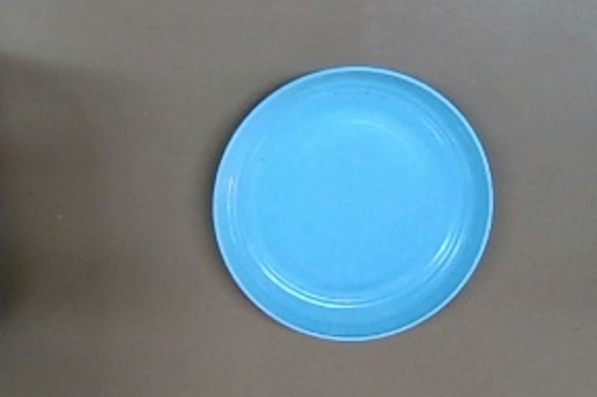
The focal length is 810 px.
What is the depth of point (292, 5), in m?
0.570
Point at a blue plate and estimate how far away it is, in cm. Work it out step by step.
Pixel: (352, 202)
Edges: (213, 203), (491, 203)
Span in the image = 491 - 213 = 278 px
True span ≈ 19.9 cm
Depth = focal length · true span / span in the image = 810 · 19.9 / 278 = 58.0 cm
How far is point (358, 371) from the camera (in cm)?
61.2
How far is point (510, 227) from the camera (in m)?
0.600
